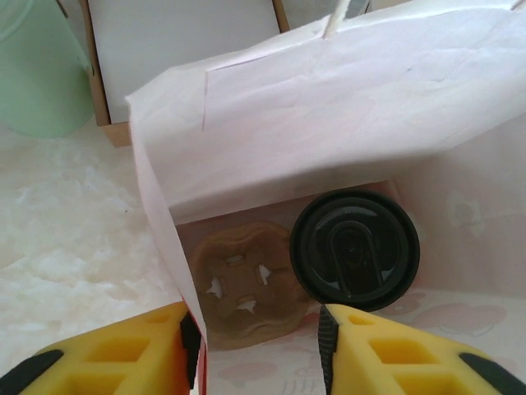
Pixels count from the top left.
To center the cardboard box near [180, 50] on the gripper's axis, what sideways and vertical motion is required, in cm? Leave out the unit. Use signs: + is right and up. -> (-8.6, 6.5)
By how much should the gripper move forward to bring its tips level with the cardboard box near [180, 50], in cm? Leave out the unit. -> 31.2
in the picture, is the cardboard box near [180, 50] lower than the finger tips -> no
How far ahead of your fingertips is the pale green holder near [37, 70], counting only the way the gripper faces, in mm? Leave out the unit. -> 184
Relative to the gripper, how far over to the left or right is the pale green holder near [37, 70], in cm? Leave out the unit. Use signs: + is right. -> -16.5
